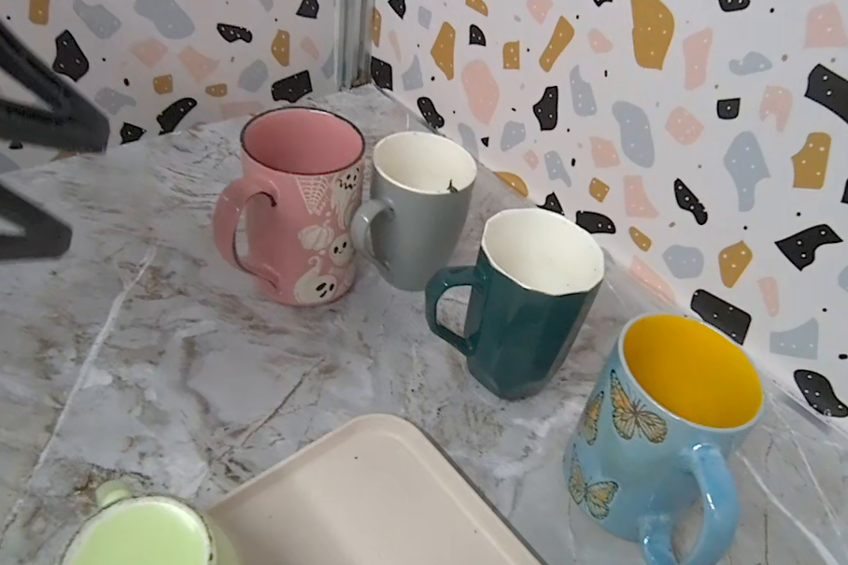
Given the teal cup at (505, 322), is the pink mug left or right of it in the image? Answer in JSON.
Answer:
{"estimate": "left"}
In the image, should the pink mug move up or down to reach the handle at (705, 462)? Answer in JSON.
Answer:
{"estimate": "down"}
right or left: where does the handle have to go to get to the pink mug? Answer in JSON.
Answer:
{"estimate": "left"}
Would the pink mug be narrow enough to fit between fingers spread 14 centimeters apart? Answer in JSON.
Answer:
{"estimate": true}
